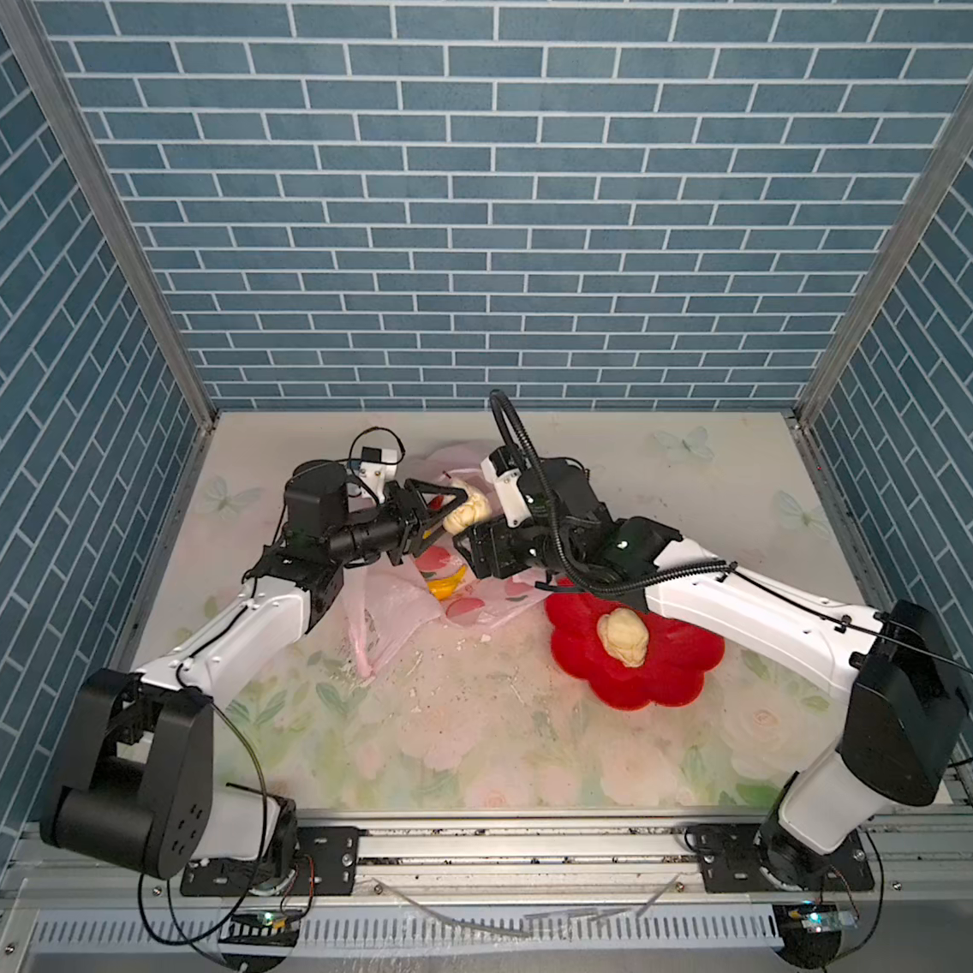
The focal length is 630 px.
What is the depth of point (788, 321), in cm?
111.7
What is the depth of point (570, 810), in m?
0.803
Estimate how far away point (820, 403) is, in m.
1.241
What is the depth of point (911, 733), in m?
0.437
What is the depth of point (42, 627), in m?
0.809
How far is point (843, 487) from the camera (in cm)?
117.2
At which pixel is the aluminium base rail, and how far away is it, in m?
(357, 896), 0.731 m
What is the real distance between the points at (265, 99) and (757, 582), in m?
0.838
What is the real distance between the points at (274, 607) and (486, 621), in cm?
38.1
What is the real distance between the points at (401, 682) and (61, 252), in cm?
75.0
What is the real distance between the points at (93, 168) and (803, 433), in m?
1.294
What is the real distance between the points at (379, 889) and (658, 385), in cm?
93.7
